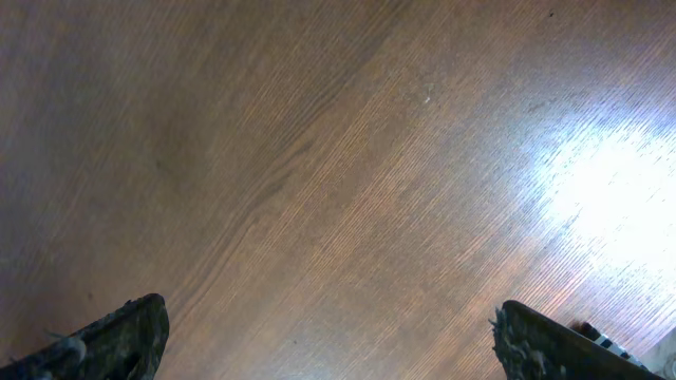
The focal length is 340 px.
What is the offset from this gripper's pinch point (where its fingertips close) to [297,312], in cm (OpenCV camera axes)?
(-4.0, 9.7, 27.3)

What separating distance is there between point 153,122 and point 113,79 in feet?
0.198

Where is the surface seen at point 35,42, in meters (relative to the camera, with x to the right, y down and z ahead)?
(-0.312, -0.153, 0.354)

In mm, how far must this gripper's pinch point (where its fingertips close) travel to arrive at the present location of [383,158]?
247

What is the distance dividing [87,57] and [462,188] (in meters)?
0.400

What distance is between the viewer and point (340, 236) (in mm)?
347

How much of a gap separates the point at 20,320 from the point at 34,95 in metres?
0.273

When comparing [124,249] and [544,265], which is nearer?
[544,265]

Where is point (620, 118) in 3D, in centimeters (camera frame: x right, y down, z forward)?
(25.0, -6.2, 29.7)

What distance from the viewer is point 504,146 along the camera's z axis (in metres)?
0.313

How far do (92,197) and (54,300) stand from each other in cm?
14.3

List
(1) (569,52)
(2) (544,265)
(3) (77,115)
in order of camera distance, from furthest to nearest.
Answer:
(3) (77,115) > (2) (544,265) > (1) (569,52)

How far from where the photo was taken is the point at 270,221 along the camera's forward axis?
35.4cm

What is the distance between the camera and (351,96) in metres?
0.323

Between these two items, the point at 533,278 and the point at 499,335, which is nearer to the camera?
the point at 499,335

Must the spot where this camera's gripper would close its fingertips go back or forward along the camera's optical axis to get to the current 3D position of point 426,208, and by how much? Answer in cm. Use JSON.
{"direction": "forward", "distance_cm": 23.7}

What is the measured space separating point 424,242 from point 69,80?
1.322 feet

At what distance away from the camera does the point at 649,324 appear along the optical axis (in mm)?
325

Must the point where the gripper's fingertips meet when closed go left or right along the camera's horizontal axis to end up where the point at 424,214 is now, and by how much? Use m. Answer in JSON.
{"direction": "right", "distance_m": 0.087}

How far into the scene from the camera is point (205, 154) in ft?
1.150

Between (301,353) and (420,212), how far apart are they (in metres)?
0.202

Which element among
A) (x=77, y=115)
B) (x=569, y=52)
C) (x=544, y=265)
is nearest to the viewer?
(x=569, y=52)

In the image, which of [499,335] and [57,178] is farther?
[57,178]

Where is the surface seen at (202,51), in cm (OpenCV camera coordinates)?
(-13.0, -13.6, 33.3)

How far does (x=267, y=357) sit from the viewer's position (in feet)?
1.251

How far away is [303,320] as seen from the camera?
0.368 metres

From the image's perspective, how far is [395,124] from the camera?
0.322 m
